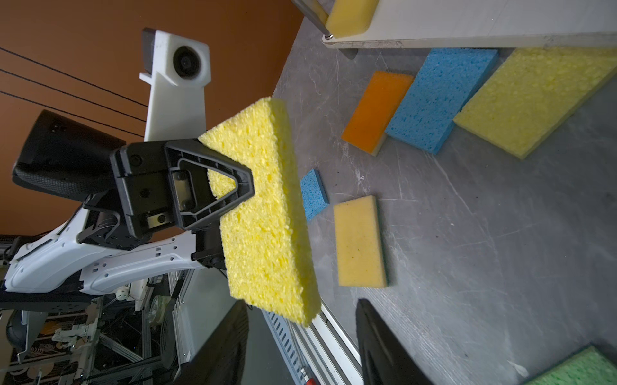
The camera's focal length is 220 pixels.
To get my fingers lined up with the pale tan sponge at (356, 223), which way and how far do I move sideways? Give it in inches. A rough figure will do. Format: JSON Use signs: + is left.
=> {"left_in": -3}
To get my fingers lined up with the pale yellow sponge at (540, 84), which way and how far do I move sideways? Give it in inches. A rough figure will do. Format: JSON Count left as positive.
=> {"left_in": -9}
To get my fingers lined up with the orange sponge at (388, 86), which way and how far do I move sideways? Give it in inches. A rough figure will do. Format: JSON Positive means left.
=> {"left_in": -5}
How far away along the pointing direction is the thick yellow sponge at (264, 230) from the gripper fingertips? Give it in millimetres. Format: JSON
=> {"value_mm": 48}
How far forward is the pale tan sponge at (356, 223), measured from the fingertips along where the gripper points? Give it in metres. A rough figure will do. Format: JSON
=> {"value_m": 0.20}
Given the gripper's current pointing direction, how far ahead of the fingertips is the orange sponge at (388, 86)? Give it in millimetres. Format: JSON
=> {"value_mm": 291}
